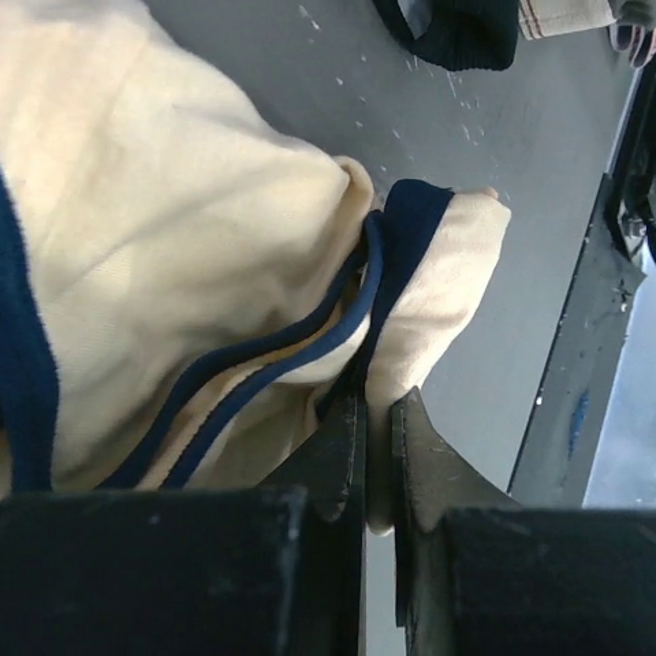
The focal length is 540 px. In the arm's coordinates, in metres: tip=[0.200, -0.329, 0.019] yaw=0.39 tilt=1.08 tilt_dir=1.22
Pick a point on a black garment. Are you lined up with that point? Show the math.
Black garment: at (466, 34)
Where the gripper would land if lowered straight down: (342, 388)
Error right in the image: about 0.035 m
Error up in the image: about 0.103 m
Image right, in the arm's axes = (cos(yaw), sin(yaw)) = (cos(0.39), sin(0.39)) = (0.925, 0.380)
Image up, in the arm's axes = (-sin(yaw), cos(yaw)) = (-0.380, 0.925)
Move = error right * image right + error up * image up = 0.035 * (0.925, 0.380) + 0.103 * (-0.380, 0.925) = (-0.007, 0.109) m
New position = tip + move = (0.200, -0.329) + (-0.007, 0.109) = (0.193, -0.220) m
Distance to move = sqrt((-0.007)^2 + 0.109^2) = 0.109 m
Lined up (within 0.02 m)? 0.109 >= 0.02, so no
